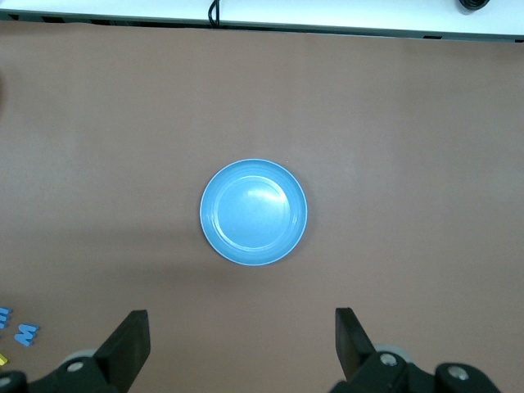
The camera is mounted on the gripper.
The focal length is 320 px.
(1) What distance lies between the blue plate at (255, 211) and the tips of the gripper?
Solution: That's about 44.0 cm.
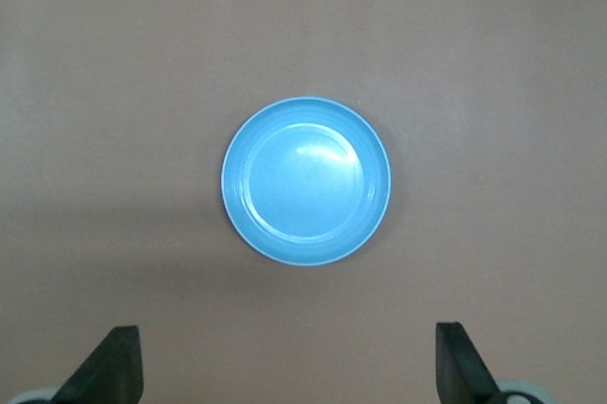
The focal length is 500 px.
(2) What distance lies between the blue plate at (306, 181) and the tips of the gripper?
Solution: That's about 44.0 cm.
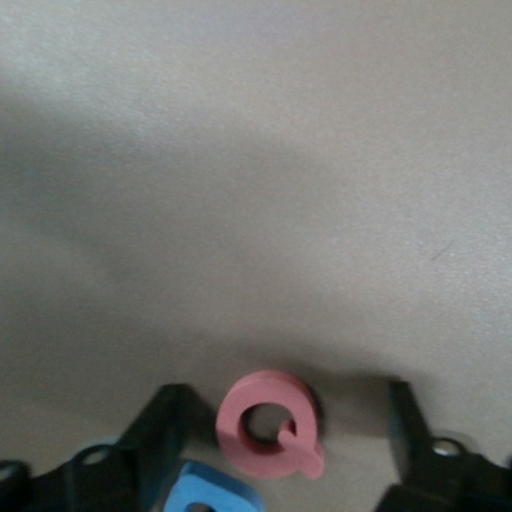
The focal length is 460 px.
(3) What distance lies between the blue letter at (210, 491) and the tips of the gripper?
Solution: That's about 3.8 cm.
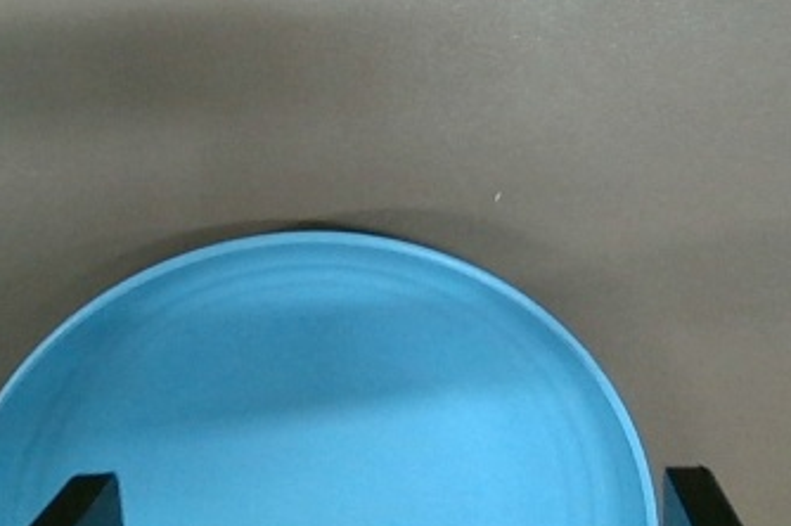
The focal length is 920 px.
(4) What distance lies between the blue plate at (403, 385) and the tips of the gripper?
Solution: That's about 10.5 cm.
